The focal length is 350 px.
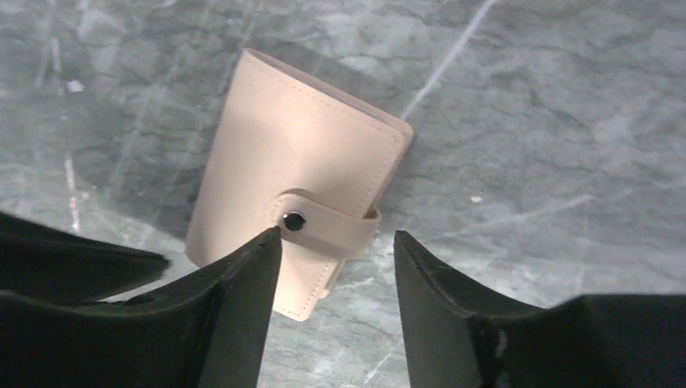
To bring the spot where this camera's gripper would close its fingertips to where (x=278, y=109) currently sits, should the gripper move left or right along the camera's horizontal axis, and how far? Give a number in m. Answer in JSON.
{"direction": "left", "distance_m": 0.024}

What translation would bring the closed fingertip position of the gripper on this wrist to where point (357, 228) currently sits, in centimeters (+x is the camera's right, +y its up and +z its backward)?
(0.9, 0.3, -0.1)

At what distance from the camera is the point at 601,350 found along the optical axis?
32 millimetres

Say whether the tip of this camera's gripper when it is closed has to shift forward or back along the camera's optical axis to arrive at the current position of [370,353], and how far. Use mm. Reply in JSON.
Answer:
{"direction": "forward", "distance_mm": 53}

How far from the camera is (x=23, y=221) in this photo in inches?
5.19

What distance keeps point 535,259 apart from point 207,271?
0.14 metres

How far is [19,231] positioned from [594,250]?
9.18 inches

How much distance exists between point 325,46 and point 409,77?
0.122ft

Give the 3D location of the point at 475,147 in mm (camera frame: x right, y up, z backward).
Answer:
(54, 19, -149)

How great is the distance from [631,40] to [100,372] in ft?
0.58

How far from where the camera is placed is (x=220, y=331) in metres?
0.08

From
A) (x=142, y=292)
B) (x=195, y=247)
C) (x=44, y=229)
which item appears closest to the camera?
(x=44, y=229)

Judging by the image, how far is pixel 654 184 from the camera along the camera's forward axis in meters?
0.14

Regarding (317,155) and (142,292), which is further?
(142,292)

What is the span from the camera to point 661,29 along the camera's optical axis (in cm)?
12.3

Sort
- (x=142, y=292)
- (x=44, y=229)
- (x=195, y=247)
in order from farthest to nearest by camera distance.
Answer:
1. (x=142, y=292)
2. (x=195, y=247)
3. (x=44, y=229)

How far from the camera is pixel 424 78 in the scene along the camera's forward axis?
0.14 metres

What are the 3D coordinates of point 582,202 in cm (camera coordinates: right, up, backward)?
(10.0, -0.4, -15.0)

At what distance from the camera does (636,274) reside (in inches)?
6.17

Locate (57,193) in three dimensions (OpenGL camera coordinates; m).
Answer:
(-0.169, -0.001, -0.201)

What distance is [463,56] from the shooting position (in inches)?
5.42

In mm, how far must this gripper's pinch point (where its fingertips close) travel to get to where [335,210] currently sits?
11

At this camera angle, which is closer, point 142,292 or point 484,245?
point 484,245

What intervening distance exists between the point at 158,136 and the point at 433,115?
13.4cm

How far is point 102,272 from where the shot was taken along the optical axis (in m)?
0.15
